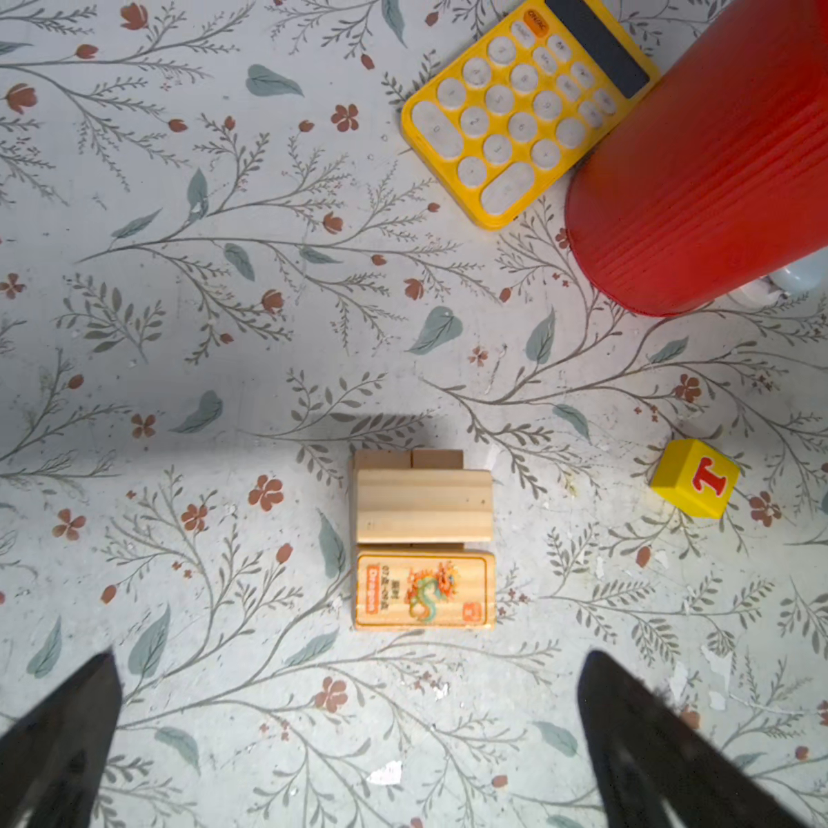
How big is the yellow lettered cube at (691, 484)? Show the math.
Real size ~ 3.3 cm
Edge pixels: (680, 508), (710, 448)
Size in the image = sqrt((710 - 680)**2 + (508 - 448)**2) = 67 px
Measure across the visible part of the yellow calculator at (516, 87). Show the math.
Real size ~ 8.6 cm
Edge pixels: (477, 42), (578, 160)
Size in the image = sqrt((578 - 477)**2 + (160 - 42)**2) = 155 px
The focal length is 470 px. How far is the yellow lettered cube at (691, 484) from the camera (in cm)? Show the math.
Distance = focal length * real size / size in the image = 470 * 3.3 / 67 = 23.1 cm
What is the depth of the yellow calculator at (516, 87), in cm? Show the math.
Distance = focal length * real size / size in the image = 470 * 8.6 / 155 = 26.1 cm
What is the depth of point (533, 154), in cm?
26.0
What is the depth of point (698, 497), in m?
0.24
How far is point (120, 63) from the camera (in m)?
0.25
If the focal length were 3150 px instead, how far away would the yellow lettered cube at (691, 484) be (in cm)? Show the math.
Distance = focal length * real size / size in the image = 3150 * 3.3 / 67 = 155.1 cm
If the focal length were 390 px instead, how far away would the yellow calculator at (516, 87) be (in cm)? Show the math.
Distance = focal length * real size / size in the image = 390 * 8.6 / 155 = 21.6 cm
